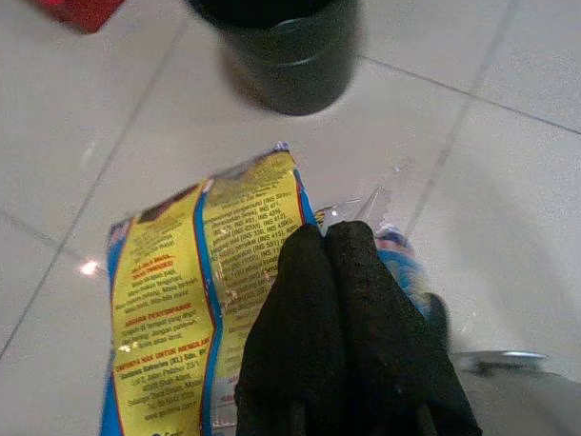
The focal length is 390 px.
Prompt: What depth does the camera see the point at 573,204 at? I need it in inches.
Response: 22.2 in.

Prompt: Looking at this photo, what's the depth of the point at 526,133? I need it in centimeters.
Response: 59.2 cm.

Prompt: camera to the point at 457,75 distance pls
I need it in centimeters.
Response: Somewhere near 62.5 cm.

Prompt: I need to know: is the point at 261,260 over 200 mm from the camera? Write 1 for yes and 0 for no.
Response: 0

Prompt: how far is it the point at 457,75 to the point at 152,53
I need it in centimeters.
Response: Straight line: 55.6 cm.

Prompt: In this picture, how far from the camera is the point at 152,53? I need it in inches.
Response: 29.3 in.

